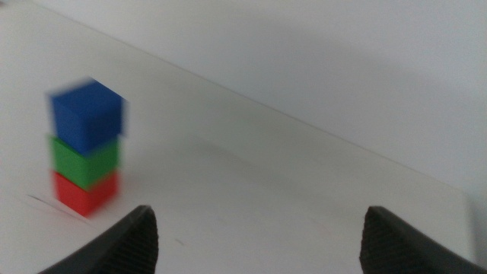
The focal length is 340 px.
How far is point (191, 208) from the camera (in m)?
0.453
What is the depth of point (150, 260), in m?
0.108
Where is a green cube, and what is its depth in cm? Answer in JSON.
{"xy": [84, 168], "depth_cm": 36.5}
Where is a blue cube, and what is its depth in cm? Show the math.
Pixel: (87, 106)
Edge pixels: (78, 86), (100, 146)
Apparent span = √((100 − 78)² + (146 − 86)²) = 64 px
True span ≈ 6.5 cm
Depth = focal length × true span / apparent span = 340 × 6.5 / 64 = 34.5 cm
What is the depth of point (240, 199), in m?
0.482
